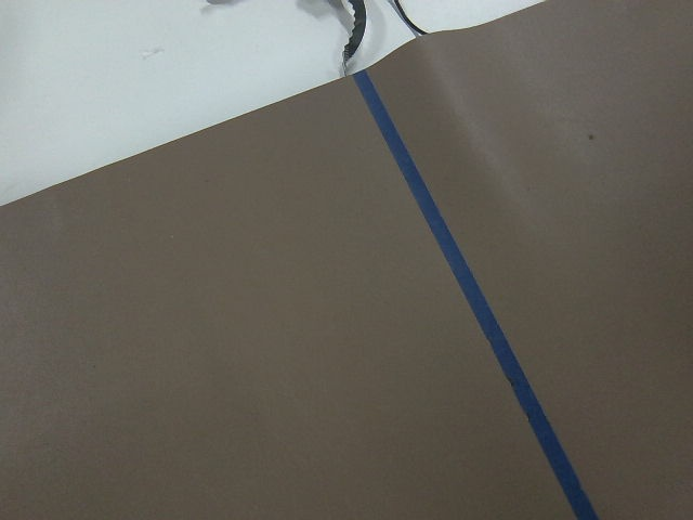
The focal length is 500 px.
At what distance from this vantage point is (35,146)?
0.496 meters

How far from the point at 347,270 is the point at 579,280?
5.63 inches

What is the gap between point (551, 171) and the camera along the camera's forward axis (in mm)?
333

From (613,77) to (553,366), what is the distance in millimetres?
212

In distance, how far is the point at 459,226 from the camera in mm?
326

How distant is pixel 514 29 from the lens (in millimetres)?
374

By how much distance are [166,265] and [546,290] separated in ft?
0.800

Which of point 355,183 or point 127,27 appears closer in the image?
point 355,183

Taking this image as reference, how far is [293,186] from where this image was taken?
0.346 metres

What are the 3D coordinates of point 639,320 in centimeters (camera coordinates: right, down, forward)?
(17.2, 3.4, 29.6)

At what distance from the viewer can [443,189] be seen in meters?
0.335

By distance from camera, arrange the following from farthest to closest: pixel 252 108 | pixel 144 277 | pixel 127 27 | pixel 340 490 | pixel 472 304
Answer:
pixel 127 27 > pixel 252 108 > pixel 144 277 > pixel 472 304 > pixel 340 490

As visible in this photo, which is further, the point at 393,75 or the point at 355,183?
the point at 393,75

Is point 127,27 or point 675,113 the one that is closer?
point 675,113

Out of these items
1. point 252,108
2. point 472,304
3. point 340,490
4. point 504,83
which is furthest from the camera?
point 252,108

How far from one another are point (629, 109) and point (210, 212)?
29.6 centimetres

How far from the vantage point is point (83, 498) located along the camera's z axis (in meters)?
0.292

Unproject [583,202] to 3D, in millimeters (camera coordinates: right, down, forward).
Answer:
(152, -39, 324)

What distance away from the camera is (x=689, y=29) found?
36.1 centimetres

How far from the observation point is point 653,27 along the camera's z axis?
365mm

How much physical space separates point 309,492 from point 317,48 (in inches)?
16.30

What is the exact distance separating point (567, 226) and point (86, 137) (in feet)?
1.461

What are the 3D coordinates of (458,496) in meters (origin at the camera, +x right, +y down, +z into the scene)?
(0.061, 0.127, 0.274)
